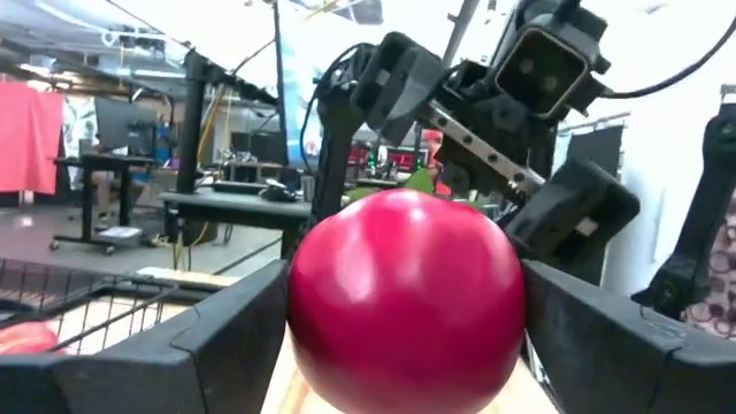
- In this image, how far are the gripper's fingertips from the tomato near 407,277?
(A) 0.05 m
(B) 0.03 m
- B
